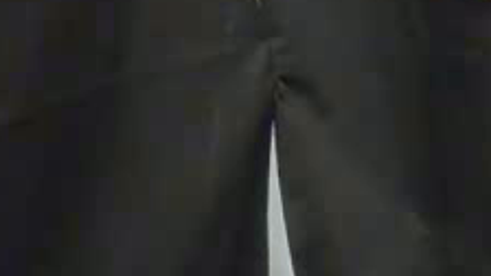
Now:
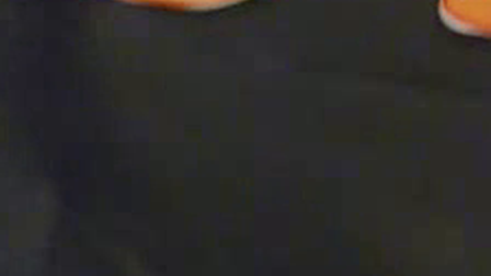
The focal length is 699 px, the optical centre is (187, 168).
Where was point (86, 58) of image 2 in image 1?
[474, 68]
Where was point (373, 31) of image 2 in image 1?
out of view
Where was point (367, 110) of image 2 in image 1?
out of view
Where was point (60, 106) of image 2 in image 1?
[466, 113]
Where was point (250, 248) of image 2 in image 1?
out of view
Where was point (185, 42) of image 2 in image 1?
out of view
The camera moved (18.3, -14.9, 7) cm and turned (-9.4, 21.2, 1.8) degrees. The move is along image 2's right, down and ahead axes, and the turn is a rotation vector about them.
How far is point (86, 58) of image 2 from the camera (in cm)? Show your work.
Match in image 1: (474, 68)
Lens distortion: too large to triangulate
Depth: about 79.4 cm
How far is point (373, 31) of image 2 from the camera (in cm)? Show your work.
Match in image 1: out of view, so can't triangulate
Depth: about 65.1 cm
